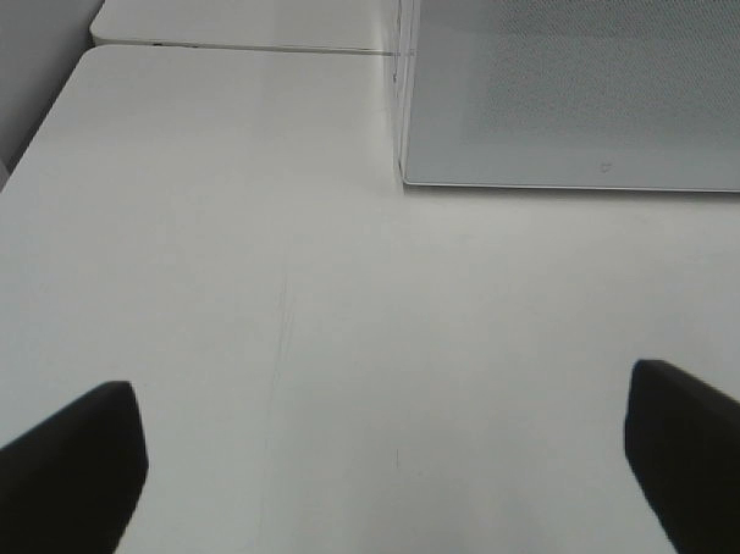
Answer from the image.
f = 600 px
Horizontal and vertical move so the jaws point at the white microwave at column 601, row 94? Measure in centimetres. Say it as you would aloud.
Seventeen centimetres right, three centimetres up

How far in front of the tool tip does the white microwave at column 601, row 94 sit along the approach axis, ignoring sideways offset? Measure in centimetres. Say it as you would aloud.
Thirty-seven centimetres

